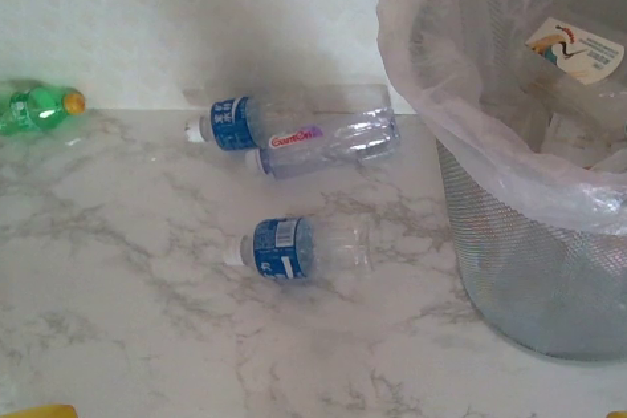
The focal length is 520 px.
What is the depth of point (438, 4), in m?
0.332
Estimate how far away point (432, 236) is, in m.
0.560
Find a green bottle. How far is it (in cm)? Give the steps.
Location: (33, 108)
Edges: (28, 88), (39, 132)
Span in the image = sqrt((39 - 28)**2 + (132 - 88)**2) = 45 px
True span ~ 6.4 cm
Distance = focal length * true span / span in the image = 520 * 6.4 / 45 = 74.0 cm
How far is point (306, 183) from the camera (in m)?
0.635
